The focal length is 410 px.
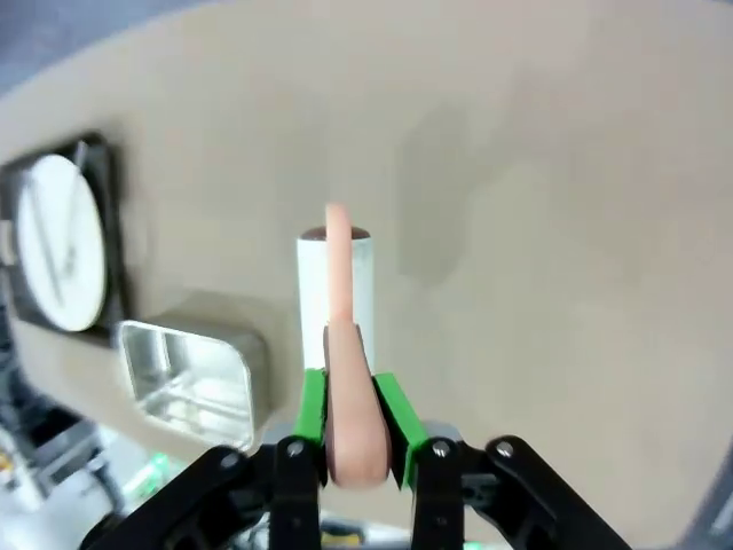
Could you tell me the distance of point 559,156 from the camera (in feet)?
0.973

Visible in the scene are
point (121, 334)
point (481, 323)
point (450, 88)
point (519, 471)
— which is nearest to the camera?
point (519, 471)

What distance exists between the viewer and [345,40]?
322mm

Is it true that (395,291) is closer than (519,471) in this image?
No

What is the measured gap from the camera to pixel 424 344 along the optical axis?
371 mm

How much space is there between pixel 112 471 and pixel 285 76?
2.633ft

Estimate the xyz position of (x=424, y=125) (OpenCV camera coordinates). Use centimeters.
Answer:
(4.6, -12.8, 32.4)

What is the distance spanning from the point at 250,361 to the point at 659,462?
1.407 feet

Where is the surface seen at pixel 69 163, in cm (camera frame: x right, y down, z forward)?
(-40.0, -15.7, 43.8)

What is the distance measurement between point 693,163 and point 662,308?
128 mm

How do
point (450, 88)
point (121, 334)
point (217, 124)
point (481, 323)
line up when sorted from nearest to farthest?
point (450, 88)
point (481, 323)
point (217, 124)
point (121, 334)

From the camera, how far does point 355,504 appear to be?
0.448 m

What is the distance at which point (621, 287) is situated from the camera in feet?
0.999

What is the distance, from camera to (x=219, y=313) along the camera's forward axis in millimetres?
436

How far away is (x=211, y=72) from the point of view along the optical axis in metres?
0.368

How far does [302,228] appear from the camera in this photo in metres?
0.380

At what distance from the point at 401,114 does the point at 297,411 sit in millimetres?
321

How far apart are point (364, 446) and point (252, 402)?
0.301 m

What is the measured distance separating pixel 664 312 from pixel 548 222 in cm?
13.5

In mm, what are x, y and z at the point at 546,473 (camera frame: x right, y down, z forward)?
(45, 48, 90)

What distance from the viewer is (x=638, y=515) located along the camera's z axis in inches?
13.42

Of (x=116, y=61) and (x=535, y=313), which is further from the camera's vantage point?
(x=116, y=61)
